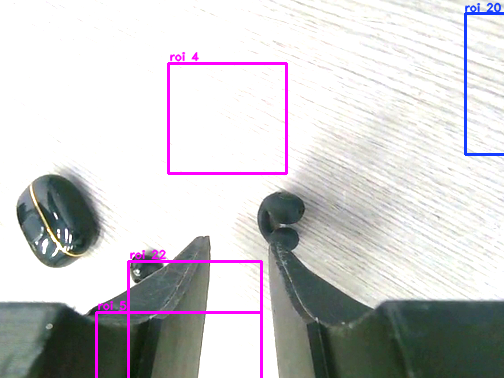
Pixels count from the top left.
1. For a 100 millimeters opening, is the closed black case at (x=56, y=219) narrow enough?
Yes
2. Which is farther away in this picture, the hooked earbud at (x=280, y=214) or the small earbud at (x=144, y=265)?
The small earbud
